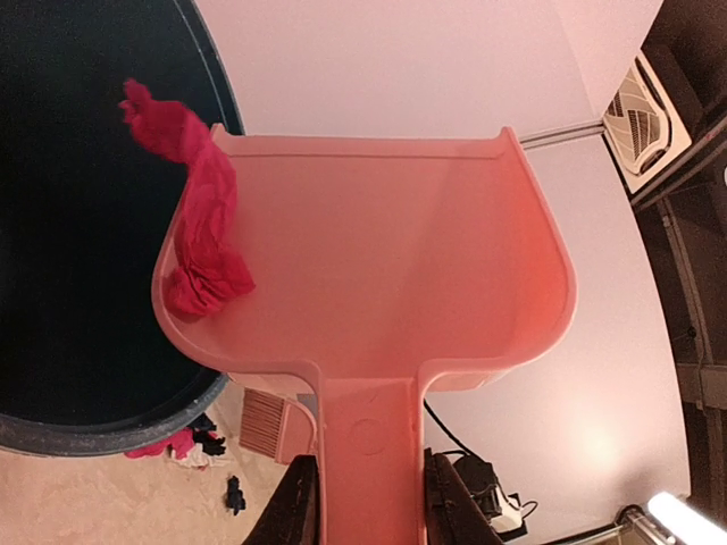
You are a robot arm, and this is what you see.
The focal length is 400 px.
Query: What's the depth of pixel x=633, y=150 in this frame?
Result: 94.0 inches
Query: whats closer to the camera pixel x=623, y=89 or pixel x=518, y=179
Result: Pixel x=518, y=179
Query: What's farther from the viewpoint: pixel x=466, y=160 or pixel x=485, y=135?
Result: Pixel x=485, y=135
